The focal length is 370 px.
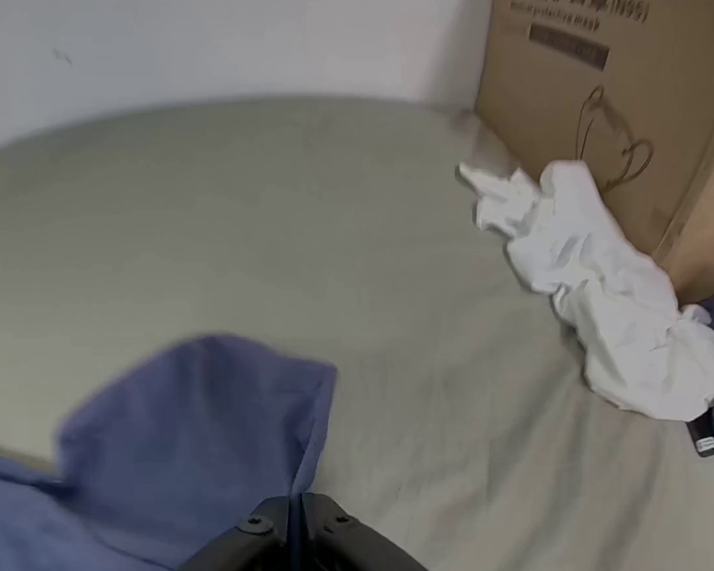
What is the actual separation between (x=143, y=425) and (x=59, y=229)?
0.31 m

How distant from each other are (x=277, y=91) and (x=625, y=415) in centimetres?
81.3

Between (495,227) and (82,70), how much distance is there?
91.4 cm

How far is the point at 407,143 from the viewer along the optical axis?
1.799 feet

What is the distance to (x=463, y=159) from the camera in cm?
52.7

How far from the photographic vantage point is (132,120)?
621 mm

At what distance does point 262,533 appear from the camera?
0.07 meters

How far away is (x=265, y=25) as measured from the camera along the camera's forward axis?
636mm

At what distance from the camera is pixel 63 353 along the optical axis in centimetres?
22.4

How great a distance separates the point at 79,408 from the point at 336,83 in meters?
0.77

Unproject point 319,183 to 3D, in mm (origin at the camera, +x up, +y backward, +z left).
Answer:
(118, -423, 41)

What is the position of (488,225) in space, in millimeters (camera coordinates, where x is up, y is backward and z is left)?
(68, -393, -144)

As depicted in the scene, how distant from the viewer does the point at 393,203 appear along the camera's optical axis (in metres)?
0.41

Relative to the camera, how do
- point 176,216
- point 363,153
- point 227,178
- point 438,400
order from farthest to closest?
point 363,153, point 227,178, point 176,216, point 438,400

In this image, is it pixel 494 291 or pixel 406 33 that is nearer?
pixel 494 291

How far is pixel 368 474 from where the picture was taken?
19.4cm

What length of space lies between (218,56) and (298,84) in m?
0.18

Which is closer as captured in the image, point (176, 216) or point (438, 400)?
point (438, 400)

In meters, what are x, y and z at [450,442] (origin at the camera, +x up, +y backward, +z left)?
(-0.094, -0.213, -0.060)

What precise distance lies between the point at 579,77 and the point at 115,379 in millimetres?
616

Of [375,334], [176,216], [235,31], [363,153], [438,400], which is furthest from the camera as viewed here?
[235,31]

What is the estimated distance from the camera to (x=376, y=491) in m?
0.19

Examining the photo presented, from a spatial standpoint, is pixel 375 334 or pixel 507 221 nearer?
pixel 375 334
